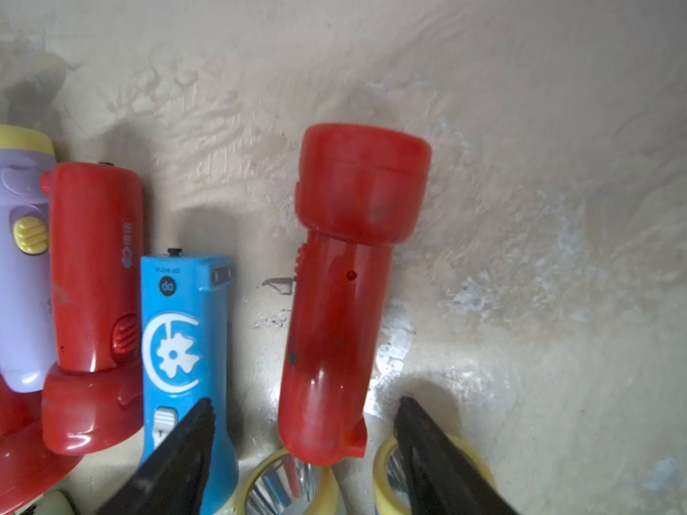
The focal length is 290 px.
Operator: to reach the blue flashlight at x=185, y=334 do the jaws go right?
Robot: no
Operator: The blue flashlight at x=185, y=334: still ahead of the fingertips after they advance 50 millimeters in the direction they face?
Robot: no
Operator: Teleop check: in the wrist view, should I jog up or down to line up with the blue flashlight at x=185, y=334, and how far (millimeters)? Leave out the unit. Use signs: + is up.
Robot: 5
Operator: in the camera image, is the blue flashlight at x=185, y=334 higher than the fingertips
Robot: yes
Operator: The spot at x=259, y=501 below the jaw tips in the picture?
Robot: yes
